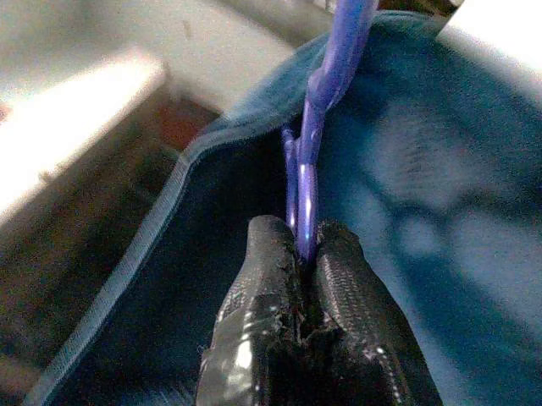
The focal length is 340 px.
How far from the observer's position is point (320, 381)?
5.9 cm

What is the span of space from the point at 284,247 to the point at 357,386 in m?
0.031

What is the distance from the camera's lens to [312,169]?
0.092 meters

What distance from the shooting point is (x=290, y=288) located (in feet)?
0.207

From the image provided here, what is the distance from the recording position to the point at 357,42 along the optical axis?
0.249ft

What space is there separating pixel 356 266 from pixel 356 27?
0.051m

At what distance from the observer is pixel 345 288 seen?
6.5 centimetres

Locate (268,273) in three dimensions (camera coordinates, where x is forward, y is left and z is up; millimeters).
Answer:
(66, 0, -14)

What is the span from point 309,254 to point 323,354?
25 millimetres

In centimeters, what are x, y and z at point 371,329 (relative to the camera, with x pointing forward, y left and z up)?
(5.6, -1.7, -2.1)

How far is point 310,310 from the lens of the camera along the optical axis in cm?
6.6

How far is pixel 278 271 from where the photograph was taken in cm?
6.6

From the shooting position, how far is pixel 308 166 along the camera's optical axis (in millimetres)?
92

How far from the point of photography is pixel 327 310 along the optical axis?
0.205 feet

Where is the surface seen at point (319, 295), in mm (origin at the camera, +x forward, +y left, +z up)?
(67, -10, -18)
